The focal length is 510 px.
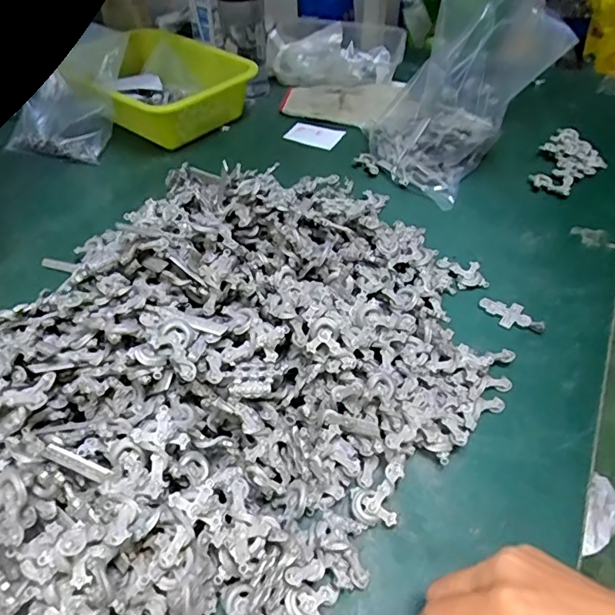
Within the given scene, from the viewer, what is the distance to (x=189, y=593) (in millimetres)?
280

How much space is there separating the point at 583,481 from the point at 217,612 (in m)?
0.26

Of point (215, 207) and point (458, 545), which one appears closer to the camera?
point (458, 545)

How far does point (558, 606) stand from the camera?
0.24 metres

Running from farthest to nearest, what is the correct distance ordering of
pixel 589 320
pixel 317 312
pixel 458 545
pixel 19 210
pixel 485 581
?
pixel 19 210 → pixel 589 320 → pixel 317 312 → pixel 458 545 → pixel 485 581

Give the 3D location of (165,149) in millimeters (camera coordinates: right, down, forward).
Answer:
(-196, -218, 705)

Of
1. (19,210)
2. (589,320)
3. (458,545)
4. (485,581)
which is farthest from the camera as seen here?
(19,210)

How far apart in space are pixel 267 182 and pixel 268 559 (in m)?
0.33

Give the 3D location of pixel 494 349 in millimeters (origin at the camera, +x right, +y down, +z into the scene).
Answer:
(157, 35, 429)

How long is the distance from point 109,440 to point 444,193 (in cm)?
46.6

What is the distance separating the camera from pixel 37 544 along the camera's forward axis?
0.29m

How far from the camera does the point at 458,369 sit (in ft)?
1.33

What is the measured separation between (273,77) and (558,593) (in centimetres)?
83.2

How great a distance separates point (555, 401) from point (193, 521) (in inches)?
10.98

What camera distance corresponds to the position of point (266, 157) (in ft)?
2.27

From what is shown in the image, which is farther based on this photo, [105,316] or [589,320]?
[589,320]

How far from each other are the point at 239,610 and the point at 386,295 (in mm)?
253

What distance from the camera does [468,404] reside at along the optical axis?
389 mm

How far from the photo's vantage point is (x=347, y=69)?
874mm

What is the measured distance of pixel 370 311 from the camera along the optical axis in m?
0.41

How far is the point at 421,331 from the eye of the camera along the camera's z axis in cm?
42.5

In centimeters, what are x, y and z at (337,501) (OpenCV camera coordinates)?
(2.0, 12.9, 34.1)

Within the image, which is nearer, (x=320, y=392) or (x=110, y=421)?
(x=110, y=421)
